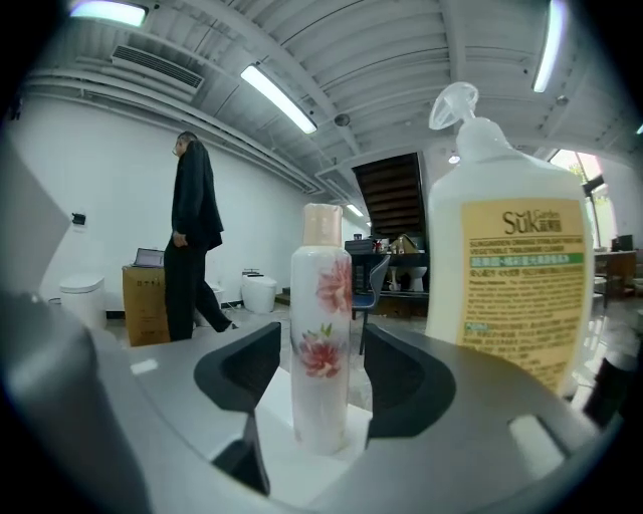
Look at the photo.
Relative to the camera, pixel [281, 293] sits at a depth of 2.912 metres.
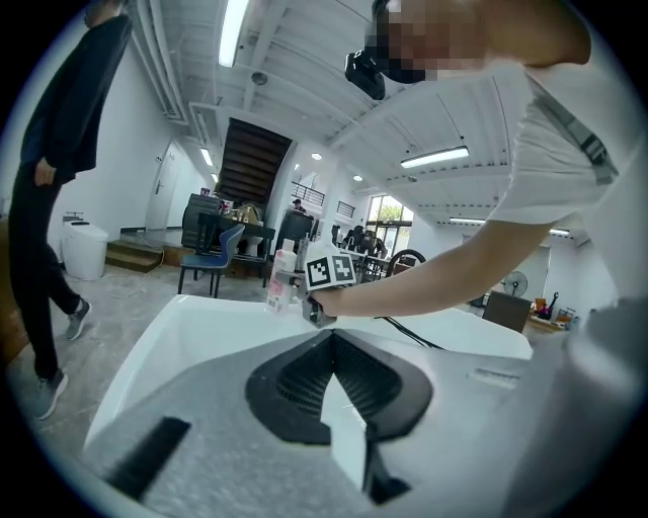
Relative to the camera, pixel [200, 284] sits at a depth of 1.584 metres.
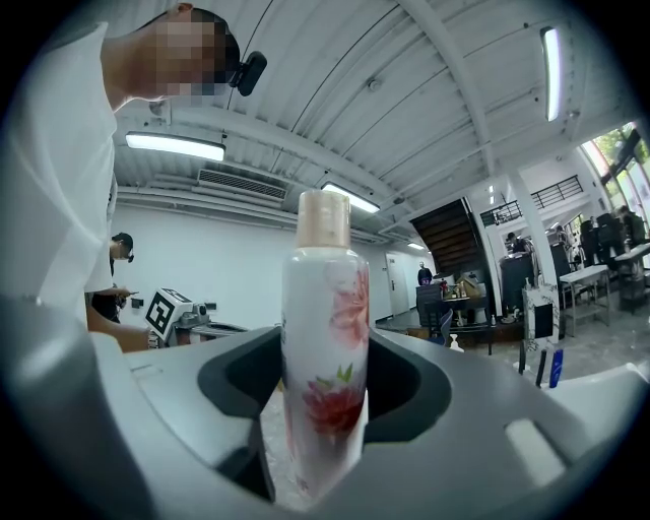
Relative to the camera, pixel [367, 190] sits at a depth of 2.575 metres.
